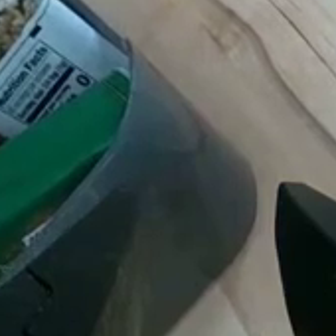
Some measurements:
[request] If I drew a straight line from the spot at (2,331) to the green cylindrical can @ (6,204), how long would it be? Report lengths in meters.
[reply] 0.097 m
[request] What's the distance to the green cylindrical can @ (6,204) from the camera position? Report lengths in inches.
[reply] 6.1 in
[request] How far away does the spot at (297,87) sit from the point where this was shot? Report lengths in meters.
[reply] 0.213 m
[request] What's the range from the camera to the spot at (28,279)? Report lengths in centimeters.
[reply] 7.2 cm
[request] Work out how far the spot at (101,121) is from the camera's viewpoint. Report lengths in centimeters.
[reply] 16.2 cm
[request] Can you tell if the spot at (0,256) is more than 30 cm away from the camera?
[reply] no
